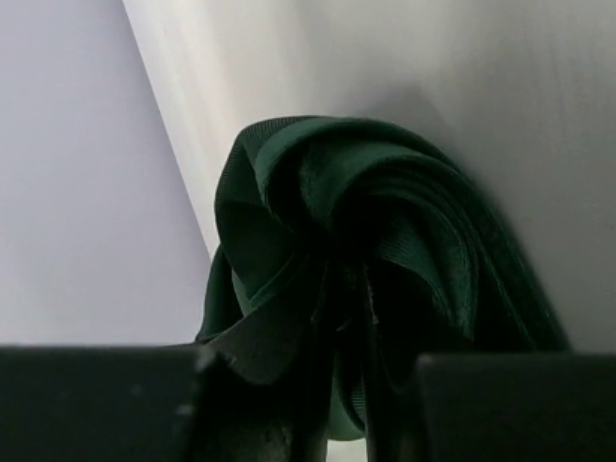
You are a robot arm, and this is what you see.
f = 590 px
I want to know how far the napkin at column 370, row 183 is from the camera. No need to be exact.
Around 11 centimetres

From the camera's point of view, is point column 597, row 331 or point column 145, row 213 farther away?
Point column 145, row 213

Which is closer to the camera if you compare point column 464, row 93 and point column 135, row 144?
Point column 464, row 93

